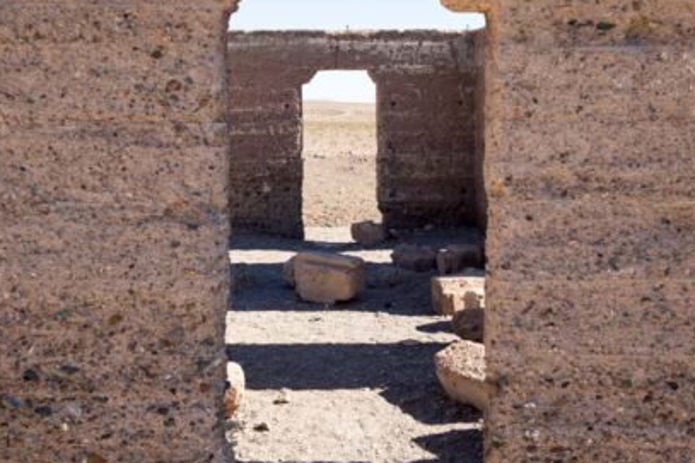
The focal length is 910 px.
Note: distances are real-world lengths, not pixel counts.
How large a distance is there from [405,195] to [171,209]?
787 cm

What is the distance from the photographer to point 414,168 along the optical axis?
444 inches

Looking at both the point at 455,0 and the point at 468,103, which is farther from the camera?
the point at 468,103

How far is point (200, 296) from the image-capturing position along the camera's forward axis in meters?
3.62

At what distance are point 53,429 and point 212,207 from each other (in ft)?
3.66

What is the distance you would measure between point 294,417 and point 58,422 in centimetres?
190

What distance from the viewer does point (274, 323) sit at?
777 cm

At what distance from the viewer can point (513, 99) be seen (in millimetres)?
3465

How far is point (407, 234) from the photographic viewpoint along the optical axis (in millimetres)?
11360

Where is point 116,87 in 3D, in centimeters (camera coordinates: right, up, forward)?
(-89, 56, 350)

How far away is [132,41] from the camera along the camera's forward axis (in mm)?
3475

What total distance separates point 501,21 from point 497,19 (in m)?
0.02

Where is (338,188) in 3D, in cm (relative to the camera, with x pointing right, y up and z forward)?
(-17, 85, 1797)

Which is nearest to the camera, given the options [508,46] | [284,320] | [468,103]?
[508,46]

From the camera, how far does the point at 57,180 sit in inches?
140

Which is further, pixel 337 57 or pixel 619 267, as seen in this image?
pixel 337 57

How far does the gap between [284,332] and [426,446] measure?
2.75 m

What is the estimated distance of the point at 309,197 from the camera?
54.8ft

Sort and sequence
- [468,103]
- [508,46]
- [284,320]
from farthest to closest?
[468,103]
[284,320]
[508,46]

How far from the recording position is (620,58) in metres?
3.46

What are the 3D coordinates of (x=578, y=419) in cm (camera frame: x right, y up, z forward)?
(92, -74, 367)

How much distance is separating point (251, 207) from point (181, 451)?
7.88m

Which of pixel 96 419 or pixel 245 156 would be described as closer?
pixel 96 419
